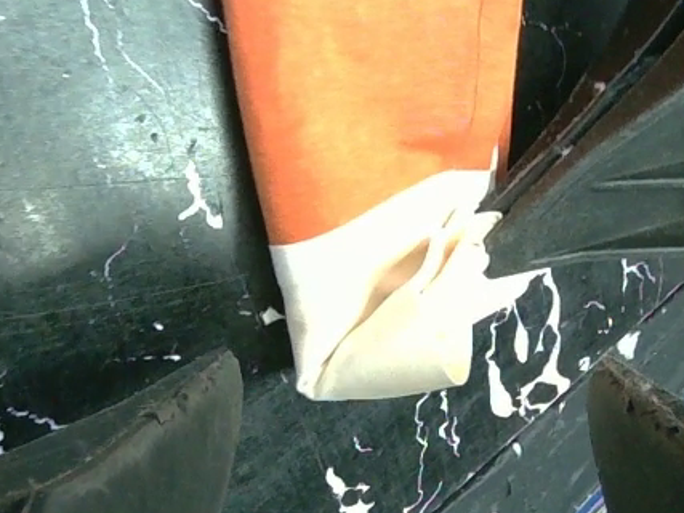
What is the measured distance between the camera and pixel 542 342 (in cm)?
24.0

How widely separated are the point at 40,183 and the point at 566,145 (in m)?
0.125

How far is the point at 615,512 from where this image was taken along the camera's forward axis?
4.75 inches

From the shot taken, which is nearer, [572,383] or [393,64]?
[393,64]

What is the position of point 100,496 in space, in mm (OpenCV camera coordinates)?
(-29, 30, 88)

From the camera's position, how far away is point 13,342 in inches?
5.58

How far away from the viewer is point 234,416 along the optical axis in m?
0.147

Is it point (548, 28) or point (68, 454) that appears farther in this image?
point (548, 28)

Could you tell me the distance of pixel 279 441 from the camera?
0.184 metres

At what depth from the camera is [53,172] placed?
13.9 centimetres

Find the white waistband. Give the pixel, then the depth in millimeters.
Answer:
[385,313], 175 millimeters

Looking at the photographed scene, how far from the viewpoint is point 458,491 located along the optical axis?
23.7 cm

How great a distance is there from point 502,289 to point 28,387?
0.403 ft

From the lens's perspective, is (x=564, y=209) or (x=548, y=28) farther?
(x=548, y=28)

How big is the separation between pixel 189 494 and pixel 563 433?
18.8 cm

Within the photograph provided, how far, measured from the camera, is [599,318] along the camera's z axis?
25.8 centimetres

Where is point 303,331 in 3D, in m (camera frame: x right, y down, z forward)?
(-0.008, 0.018, 0.165)

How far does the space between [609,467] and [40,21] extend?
133 millimetres
